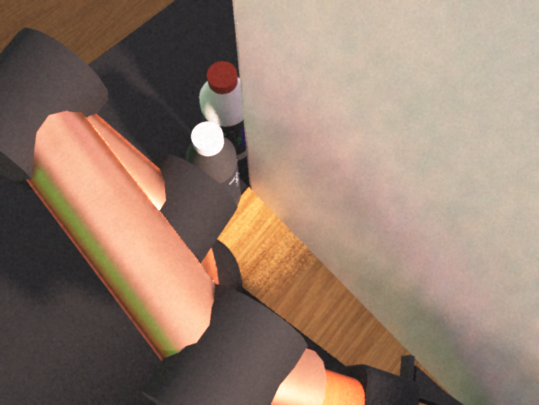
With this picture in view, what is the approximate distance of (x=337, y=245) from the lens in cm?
81.5

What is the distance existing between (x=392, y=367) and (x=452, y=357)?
0.112 m

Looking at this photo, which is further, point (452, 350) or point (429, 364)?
point (429, 364)

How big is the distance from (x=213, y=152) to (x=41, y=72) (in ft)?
0.738

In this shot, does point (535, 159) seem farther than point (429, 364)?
No

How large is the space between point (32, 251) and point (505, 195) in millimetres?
593

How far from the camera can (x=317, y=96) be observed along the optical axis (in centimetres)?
60.1

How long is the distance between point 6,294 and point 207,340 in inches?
15.87

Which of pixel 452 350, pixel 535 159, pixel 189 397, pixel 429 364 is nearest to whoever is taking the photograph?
pixel 535 159

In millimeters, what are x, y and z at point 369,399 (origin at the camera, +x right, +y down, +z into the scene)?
(79, 155, 658)

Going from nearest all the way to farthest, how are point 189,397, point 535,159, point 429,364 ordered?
1. point 535,159
2. point 189,397
3. point 429,364

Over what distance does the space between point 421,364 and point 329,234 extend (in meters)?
0.175

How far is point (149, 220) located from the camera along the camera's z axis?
1.979 feet

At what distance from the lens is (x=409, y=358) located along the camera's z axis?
2.364 ft

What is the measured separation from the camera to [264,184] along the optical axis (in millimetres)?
875

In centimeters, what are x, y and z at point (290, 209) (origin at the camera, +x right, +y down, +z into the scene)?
(2.2, 0.7, 86.0)

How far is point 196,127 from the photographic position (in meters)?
0.800

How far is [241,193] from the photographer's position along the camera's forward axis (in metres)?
0.938

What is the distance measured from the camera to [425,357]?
2.726 ft

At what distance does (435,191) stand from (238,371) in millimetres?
180

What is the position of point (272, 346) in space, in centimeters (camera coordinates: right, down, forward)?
(0.2, 10.0, 57.8)

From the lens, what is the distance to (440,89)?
17.96 inches
